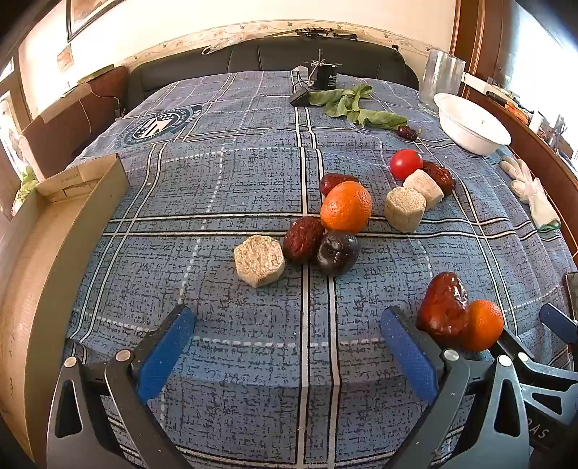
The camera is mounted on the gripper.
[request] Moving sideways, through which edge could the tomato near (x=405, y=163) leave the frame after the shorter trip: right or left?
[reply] right
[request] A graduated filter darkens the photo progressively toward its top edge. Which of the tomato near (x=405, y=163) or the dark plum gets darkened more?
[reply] the tomato
